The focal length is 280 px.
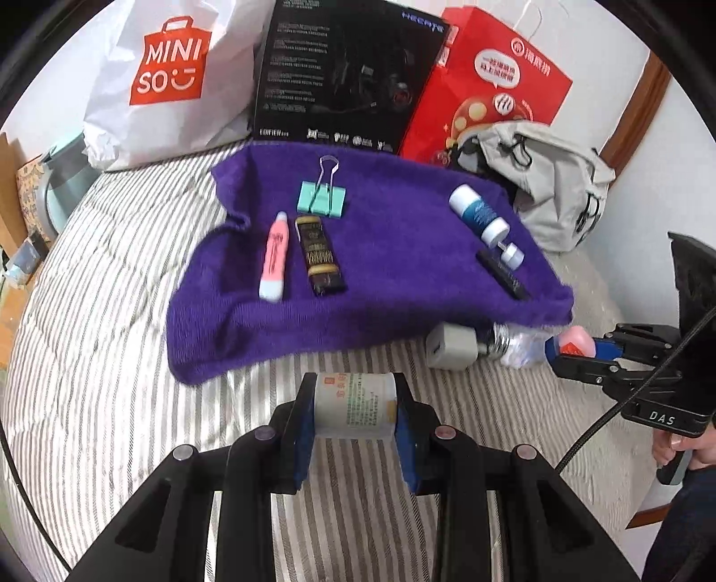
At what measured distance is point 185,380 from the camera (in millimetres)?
137

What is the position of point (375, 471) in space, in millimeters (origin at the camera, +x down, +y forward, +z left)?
(97, 145, -13)

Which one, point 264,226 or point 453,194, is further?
point 453,194

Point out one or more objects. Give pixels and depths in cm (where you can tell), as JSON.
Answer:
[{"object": "white shopping bag", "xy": [166, 85]}, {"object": "black box", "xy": [345, 76], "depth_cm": 24.9}, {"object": "red bag", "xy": [497, 85]}, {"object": "grey charger plug", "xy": [450, 346], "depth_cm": 17.5}, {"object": "mint binder clip", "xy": [322, 197], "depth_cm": 23.9}, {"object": "dark brown tube", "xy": [320, 255], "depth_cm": 20.5}]

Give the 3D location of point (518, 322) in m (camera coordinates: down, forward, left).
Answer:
(0.011, 0.217, -0.149)

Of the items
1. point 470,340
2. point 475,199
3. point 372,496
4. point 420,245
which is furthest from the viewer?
point 475,199

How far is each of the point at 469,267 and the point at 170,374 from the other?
27.5 cm

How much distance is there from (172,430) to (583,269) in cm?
61.8

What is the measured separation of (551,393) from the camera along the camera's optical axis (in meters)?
0.208

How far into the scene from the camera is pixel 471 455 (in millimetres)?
67

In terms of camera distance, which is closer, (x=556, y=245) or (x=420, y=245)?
(x=420, y=245)

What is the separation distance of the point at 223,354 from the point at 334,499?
0.345 ft

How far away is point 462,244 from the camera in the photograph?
27.8cm

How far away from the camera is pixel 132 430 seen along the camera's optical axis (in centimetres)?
11.6

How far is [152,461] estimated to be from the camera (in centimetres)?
11.1

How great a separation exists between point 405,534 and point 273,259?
0.672 ft

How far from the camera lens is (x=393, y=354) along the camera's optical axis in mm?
192

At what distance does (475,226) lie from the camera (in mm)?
287
